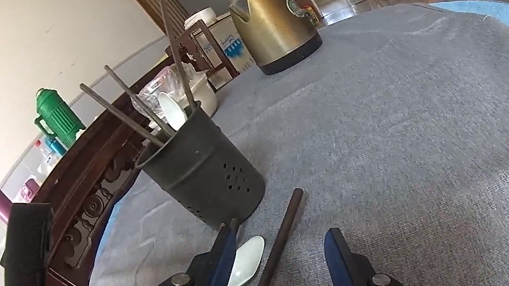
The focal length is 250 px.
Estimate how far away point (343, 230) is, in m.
0.154
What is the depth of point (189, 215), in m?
0.288
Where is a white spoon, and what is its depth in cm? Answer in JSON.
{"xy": [250, 253], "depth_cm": 18.2}
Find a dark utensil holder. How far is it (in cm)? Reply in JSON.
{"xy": [197, 166], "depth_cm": 18.3}
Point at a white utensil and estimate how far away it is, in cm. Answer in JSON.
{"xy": [172, 112], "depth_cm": 21.5}
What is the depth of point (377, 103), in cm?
22.6
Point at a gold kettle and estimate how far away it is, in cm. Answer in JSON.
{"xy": [274, 29], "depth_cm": 42.7}
